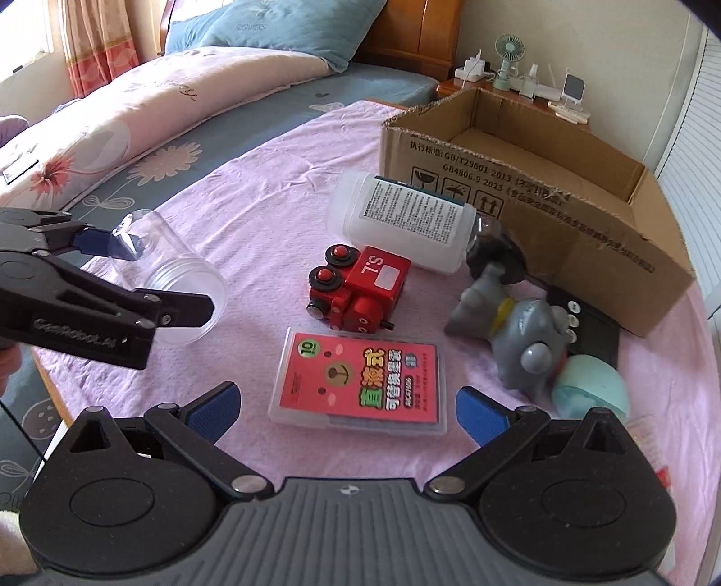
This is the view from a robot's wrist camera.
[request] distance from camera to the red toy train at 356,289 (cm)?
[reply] 18.3 centimetres
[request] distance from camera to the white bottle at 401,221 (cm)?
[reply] 18.0 centimetres
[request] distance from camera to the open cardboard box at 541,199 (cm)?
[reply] 18.0 centimetres
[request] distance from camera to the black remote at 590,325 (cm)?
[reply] 19.4 centimetres
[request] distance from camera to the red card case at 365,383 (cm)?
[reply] 16.5 centimetres
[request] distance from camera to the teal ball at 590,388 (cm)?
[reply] 15.0 centimetres
